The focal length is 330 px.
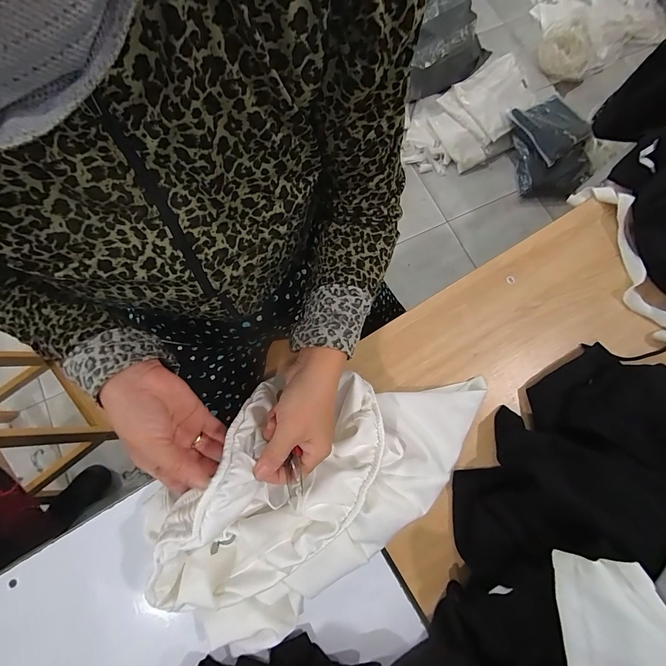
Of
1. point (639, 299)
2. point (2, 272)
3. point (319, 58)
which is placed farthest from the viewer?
point (639, 299)

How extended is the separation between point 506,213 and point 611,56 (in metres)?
0.739

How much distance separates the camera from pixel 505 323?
0.450 m

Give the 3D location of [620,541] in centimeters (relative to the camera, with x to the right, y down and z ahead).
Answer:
(25.6, 18.6, 29.4)

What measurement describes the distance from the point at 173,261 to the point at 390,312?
1.358 feet

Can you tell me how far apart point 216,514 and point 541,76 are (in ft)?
6.260

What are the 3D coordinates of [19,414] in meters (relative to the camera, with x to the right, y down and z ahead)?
(-1.046, 0.271, 1.103)

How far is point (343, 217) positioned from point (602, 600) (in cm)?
39.5

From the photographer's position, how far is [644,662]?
24.3 cm

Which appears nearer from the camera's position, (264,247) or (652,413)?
(264,247)

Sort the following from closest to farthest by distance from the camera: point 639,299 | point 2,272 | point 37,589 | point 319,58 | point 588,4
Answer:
point 319,58 → point 2,272 → point 37,589 → point 639,299 → point 588,4

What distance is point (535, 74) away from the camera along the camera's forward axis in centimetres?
138.8

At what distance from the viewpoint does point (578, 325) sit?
18.05 inches

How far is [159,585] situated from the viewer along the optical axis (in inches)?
12.35

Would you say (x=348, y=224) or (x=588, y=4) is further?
(x=588, y=4)

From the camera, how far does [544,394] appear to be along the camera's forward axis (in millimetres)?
432

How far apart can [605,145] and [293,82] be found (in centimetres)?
163.2

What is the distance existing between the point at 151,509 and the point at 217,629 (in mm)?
138

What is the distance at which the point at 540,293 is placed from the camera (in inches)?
18.30

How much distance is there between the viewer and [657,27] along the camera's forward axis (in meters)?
1.431

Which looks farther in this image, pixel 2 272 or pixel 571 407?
pixel 571 407

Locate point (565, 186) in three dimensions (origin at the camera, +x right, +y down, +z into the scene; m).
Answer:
(0.927, -0.582, 1.316)

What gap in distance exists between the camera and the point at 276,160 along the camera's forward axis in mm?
240
